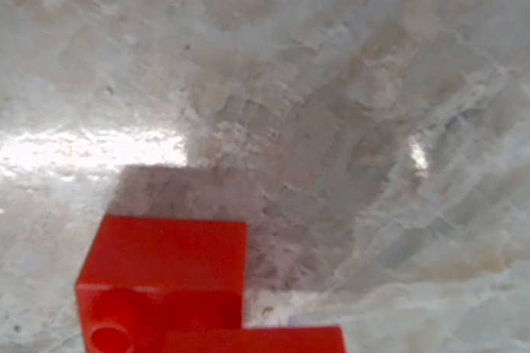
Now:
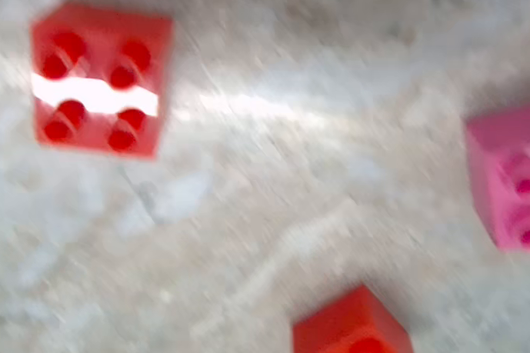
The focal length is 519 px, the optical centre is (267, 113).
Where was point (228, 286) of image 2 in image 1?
out of view
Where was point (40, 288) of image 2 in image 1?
out of view
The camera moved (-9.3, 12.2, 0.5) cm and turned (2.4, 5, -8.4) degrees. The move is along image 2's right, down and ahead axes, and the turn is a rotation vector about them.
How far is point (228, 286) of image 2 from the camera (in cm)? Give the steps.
Same point in image 1: out of view, so can't triangulate
Depth by eye ≈ 17.8 cm
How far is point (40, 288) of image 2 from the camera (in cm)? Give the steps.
Same point in image 1: out of view, so can't triangulate
Depth by eye ≈ 17.8 cm
